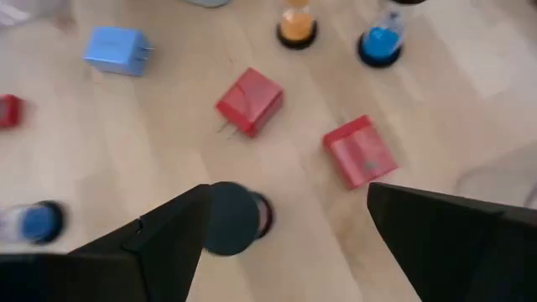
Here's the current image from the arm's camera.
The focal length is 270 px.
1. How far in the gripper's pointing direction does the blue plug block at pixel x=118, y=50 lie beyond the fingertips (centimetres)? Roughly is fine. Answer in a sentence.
The axial distance from the jaws to the blue plug block at pixel x=118, y=50 is 22 cm.
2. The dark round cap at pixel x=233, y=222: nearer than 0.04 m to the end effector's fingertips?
no
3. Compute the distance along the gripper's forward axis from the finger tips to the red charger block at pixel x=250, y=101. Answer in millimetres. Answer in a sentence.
Ignoring sideways offset, the red charger block at pixel x=250, y=101 is ahead of the fingertips along the gripper's pointing direction by 170 mm.
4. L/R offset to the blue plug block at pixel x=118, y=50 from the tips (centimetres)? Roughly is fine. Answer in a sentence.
Centering the tool tip on the blue plug block at pixel x=118, y=50 calls for a sideways translation of 17 cm left.
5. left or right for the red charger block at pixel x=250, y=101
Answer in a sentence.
Relative to my fingers, the red charger block at pixel x=250, y=101 is on my left.
